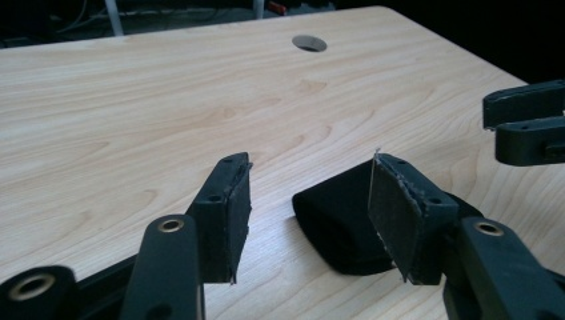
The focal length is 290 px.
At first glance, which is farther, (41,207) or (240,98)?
(240,98)

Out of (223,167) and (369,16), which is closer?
(223,167)

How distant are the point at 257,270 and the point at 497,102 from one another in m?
0.180

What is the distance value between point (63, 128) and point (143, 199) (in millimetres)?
102

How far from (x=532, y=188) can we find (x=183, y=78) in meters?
0.357

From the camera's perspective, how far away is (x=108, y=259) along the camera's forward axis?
0.171 meters

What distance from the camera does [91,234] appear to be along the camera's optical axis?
180 mm

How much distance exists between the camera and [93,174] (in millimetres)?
210

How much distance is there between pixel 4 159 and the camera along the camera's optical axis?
0.679ft

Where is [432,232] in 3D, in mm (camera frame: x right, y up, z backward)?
(37, -18, -71)

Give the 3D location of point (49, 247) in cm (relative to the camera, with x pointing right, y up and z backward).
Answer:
(-13.9, -5.2, -17.1)

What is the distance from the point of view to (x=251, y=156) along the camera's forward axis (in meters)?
0.244

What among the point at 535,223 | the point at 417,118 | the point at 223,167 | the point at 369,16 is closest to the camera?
the point at 223,167

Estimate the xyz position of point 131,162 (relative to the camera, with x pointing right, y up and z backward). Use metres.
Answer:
(-0.117, -0.001, -0.222)

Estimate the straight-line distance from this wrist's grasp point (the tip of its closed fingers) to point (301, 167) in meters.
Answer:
0.131

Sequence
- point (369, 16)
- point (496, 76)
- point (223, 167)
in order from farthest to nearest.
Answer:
point (369, 16), point (496, 76), point (223, 167)

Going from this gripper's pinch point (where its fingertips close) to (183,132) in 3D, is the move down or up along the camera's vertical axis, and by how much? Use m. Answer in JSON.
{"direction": "up", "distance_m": 0.032}

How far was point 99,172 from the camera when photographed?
0.692ft

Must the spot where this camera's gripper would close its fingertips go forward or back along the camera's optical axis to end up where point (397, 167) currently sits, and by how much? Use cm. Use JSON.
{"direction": "back", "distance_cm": 2.3}

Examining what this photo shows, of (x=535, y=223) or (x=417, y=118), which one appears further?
(x=417, y=118)

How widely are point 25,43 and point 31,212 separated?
1506mm

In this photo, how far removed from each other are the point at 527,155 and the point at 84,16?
1.901m

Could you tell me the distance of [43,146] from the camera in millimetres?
220

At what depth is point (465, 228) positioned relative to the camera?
0.064 metres

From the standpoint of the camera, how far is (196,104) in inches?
10.98

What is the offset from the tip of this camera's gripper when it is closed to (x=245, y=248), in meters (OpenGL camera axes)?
(-0.034, -0.050, -0.075)

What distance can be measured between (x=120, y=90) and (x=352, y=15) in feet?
1.317
